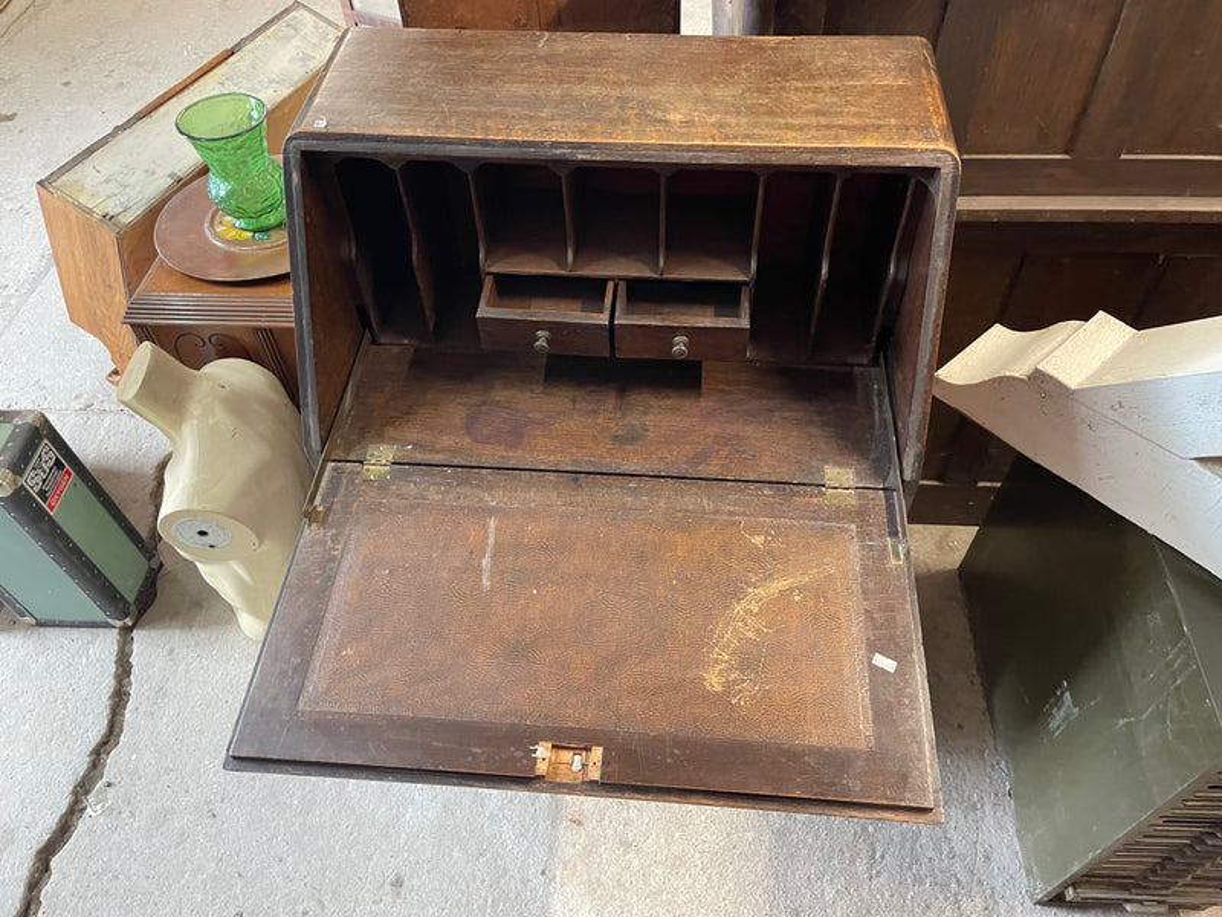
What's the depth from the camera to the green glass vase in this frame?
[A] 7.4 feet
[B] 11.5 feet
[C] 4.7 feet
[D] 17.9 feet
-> [C]
